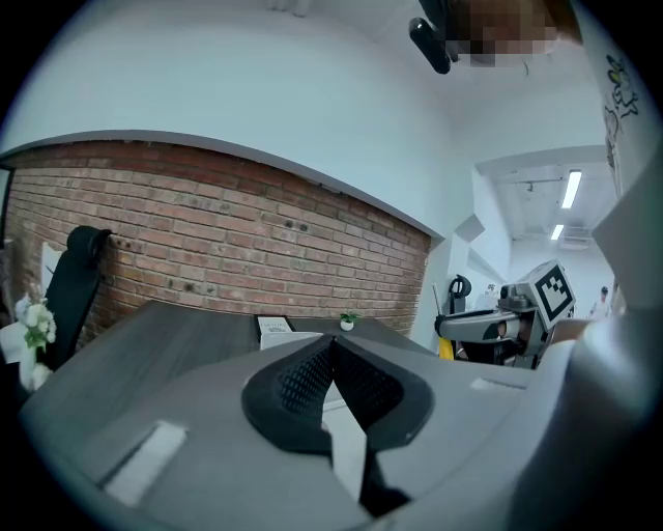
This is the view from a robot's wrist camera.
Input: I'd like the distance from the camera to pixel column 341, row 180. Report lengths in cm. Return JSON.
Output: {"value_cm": 62.3}
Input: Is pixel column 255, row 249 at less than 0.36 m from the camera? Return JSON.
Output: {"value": false}
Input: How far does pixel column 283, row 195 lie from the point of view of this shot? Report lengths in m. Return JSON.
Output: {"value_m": 0.651}
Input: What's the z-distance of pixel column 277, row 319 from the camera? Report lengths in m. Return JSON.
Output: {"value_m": 0.639}
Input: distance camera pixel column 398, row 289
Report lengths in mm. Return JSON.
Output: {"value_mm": 1042}
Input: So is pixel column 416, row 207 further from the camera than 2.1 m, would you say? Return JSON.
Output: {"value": false}
